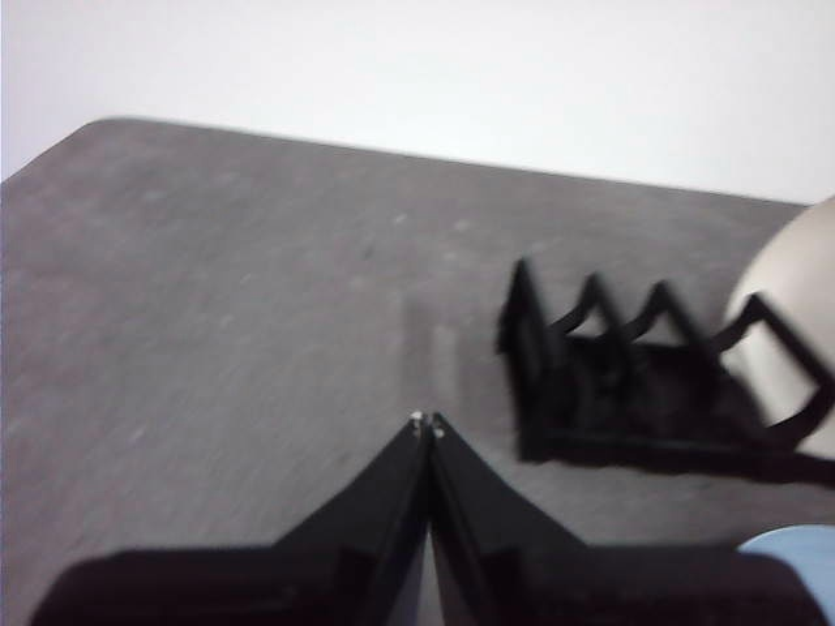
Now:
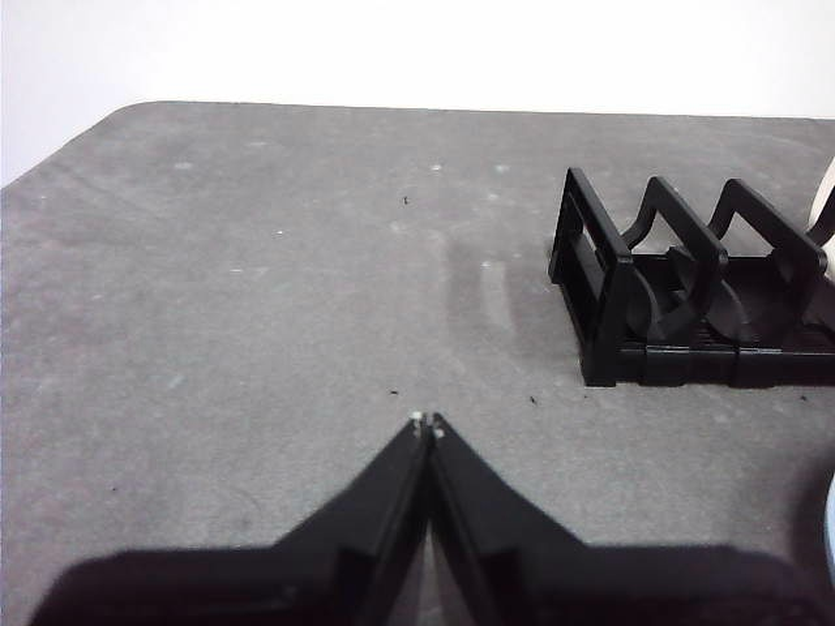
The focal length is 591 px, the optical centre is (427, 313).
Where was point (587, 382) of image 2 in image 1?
[521, 458]
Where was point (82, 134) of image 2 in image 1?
[52, 149]
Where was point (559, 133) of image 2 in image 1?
[517, 193]
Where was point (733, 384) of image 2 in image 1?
[648, 469]
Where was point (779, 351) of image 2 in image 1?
[687, 445]
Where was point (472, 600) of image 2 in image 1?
on the gripper
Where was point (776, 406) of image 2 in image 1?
[682, 494]
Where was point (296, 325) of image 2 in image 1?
[257, 381]
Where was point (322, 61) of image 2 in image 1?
[299, 98]
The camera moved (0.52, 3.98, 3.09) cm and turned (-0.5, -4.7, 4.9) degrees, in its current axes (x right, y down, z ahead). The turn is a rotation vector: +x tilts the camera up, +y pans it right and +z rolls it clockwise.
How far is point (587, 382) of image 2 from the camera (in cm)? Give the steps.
Match in image 1: (521, 458)
Lens distortion: small
With the camera's turn undone = (521, 458) rotated by (0.5, 4.7, -4.9) degrees = (583, 444)
Parallax in y = 444 - 382 = 62 px
Pixels from centre = 444 - 313 = 131 px
Depth = (focal length × move down - pixels from centre × move ahead) / parallax = (591 × 3.98 - 131 × 3.09) / 62 = (2352.18 - 404.79) / 62 = 1947.39 / 62 = 31.4 cm
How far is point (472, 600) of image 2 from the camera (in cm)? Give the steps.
Match in image 1: it moves with the camera, so can't triangulate
Depth by eye ≈ 8.0 cm
